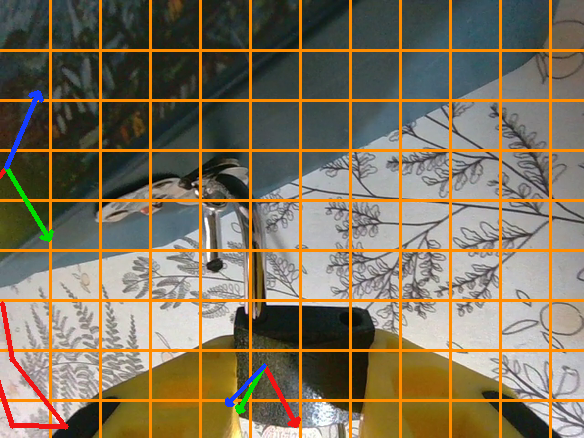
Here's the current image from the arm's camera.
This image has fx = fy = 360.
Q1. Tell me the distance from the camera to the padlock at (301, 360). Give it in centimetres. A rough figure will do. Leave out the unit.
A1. 8

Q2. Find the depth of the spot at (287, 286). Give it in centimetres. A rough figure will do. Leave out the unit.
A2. 13

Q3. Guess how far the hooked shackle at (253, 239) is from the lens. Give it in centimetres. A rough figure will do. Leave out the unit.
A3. 8

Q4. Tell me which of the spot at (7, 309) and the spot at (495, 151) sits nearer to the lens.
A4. spot at (495, 151)

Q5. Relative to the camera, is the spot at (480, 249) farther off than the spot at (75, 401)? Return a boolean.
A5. False

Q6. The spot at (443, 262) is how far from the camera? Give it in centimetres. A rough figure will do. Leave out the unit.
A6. 10

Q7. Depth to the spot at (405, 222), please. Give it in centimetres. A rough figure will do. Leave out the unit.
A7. 11

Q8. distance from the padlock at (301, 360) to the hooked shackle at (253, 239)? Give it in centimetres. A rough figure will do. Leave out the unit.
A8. 3

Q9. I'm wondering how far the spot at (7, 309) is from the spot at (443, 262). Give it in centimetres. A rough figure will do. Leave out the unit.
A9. 31

